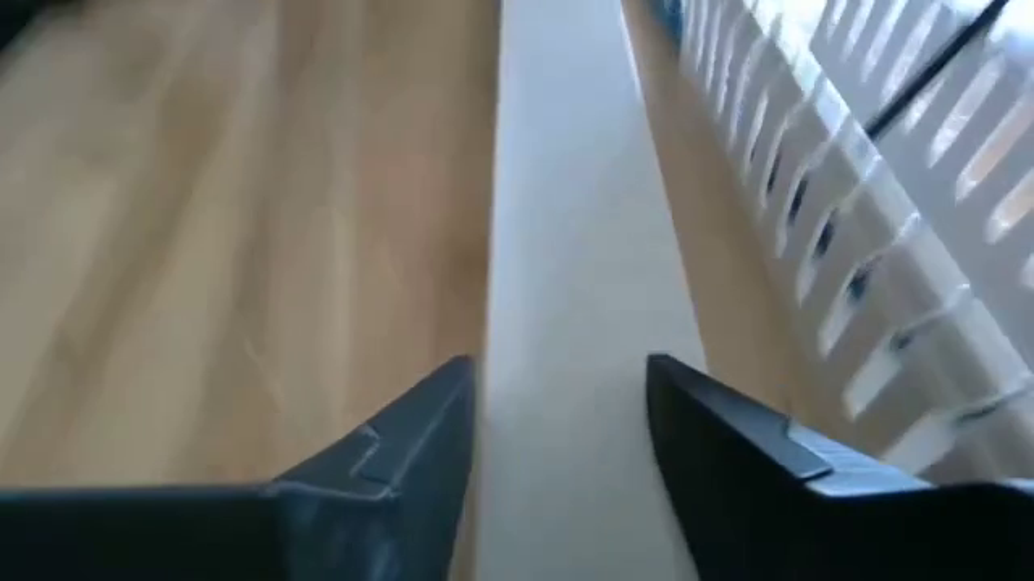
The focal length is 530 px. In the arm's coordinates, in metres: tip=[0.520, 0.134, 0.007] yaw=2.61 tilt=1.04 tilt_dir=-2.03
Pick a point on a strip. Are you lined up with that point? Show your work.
Strip: pixel (575, 257)
Where the gripper would land if lowered straight down: (569, 381)
Offset right in the picture ≈ 0.004 m
Offset up in the picture ≈ 0.028 m
Picture right, in the arm's axes = (cos(yaw), sin(yaw)) = (cos(2.61), sin(2.61)) = (-0.862, 0.507)
Picture up, in the arm's axes = (-sin(yaw), cos(yaw)) = (-0.507, -0.862)
Move = offset right · picture right + offset up · picture up = 0.004 · (-0.862, 0.507) + 0.028 · (-0.507, -0.862) = (-0.018, -0.022) m
Target = tip + move = (0.520, 0.134) + (-0.018, -0.022) = (0.502, 0.112) m
Distance to move = √((-0.018)² + (-0.022)²) = 0.028 m
Lined up (within 0.02 m)? 0.028 ≥ 0.02, so no
